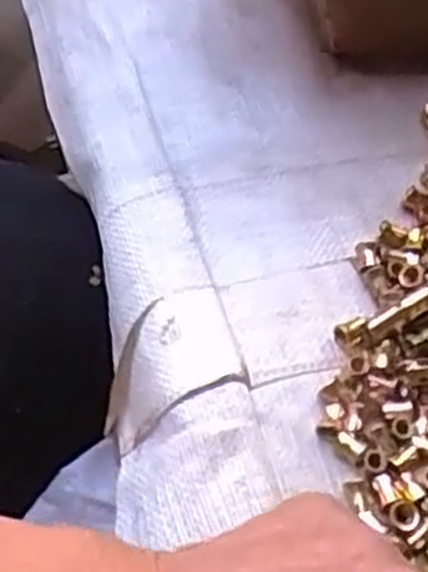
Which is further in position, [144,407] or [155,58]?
[155,58]

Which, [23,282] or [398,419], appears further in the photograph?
[23,282]

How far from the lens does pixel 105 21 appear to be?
1.340 feet

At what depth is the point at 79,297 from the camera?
37.2cm

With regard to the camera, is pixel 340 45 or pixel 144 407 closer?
pixel 144 407

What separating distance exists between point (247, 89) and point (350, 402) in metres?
0.153

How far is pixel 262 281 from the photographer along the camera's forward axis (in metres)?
0.346

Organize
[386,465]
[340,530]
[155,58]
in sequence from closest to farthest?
[340,530], [386,465], [155,58]

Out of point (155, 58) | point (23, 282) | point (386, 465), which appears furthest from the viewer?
point (155, 58)

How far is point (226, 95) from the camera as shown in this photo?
15.43 inches

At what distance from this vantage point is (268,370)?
0.329 metres

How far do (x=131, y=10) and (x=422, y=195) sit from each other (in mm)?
159

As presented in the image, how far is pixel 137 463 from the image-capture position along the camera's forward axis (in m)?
0.323

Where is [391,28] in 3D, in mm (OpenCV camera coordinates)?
(79, -115, 394)

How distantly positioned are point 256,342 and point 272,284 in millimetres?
26

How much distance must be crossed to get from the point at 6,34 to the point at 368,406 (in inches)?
16.75

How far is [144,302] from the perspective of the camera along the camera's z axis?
34.3cm

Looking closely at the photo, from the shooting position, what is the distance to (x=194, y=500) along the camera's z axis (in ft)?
1.000

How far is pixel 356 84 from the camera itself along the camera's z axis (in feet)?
1.345

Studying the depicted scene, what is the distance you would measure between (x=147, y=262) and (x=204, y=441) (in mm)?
75

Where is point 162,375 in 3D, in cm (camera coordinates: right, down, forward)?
(-1.8, 3.2, 32.5)

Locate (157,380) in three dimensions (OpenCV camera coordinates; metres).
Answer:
(-0.020, 0.034, 0.326)

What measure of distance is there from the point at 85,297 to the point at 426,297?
0.453 feet
